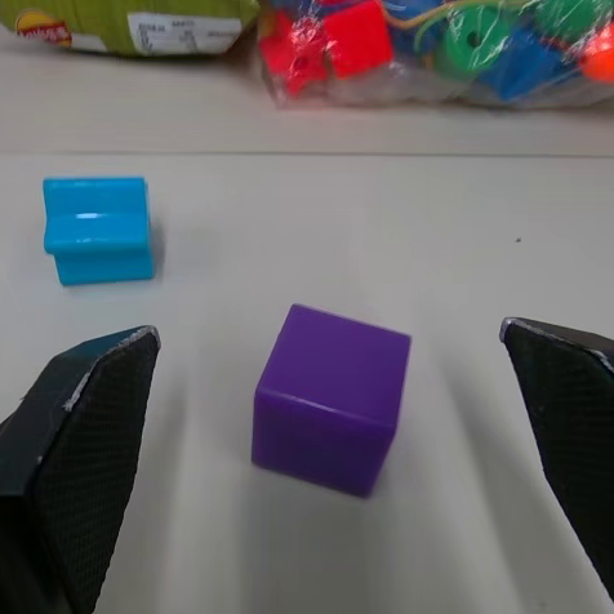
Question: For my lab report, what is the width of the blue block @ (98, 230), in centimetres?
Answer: 3.1

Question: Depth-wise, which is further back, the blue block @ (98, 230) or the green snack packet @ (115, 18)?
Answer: green snack packet

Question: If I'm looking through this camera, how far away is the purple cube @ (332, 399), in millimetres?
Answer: 101

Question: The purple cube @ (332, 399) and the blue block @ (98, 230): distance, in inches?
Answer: 3.6

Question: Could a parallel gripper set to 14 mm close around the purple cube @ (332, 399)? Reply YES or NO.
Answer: NO.

